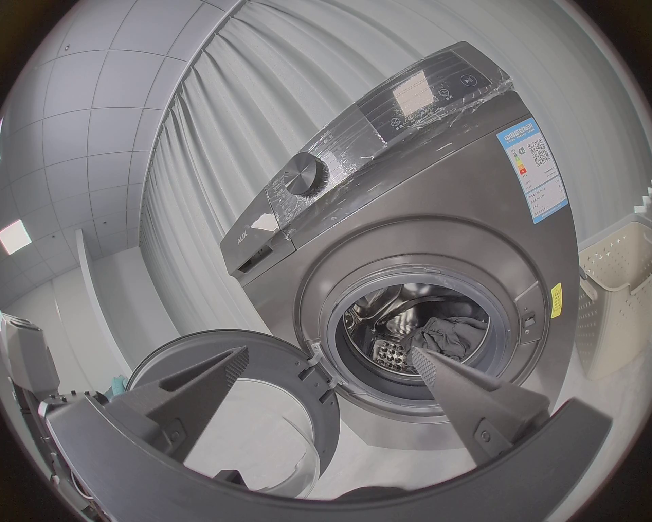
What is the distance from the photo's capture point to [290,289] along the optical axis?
325mm

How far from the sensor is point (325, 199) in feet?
0.748

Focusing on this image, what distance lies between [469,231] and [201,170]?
157.2cm

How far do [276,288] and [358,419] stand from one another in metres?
0.434

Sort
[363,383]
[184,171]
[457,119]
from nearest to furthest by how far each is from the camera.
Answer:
[457,119] → [363,383] → [184,171]

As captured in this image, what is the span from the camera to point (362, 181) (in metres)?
0.203

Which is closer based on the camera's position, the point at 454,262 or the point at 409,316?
the point at 454,262

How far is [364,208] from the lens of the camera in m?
0.215

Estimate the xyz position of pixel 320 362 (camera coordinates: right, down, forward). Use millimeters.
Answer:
(-13, 230, 367)

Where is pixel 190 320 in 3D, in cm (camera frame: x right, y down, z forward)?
(-191.4, 84.8, 202.2)

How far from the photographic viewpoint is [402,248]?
221mm

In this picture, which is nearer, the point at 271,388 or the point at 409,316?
the point at 271,388

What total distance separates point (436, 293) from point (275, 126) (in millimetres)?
1051

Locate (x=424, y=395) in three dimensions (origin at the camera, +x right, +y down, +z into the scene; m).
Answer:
(0.212, 0.293, 0.293)

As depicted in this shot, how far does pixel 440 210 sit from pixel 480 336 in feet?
1.172

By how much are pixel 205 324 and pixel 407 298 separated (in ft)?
7.293

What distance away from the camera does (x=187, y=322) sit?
209.4 centimetres

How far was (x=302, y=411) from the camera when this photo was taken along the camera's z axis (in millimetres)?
292

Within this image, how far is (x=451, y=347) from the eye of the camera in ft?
1.172

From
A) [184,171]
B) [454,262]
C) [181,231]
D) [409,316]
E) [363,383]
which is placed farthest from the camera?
[181,231]

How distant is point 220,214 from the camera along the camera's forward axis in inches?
42.91

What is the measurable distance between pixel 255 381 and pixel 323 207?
32.0 centimetres

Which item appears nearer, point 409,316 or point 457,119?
point 457,119
